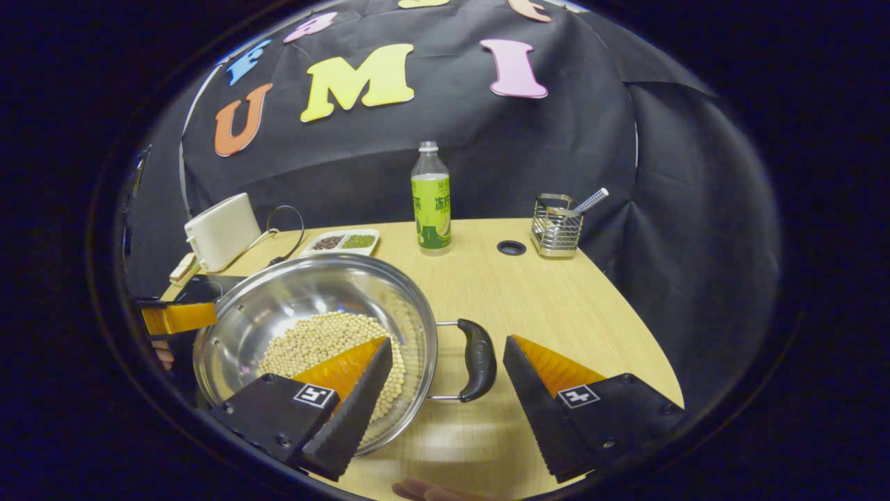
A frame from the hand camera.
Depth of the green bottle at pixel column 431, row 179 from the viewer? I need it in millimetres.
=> about 327 millimetres
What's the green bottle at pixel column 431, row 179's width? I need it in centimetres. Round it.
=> about 6 centimetres
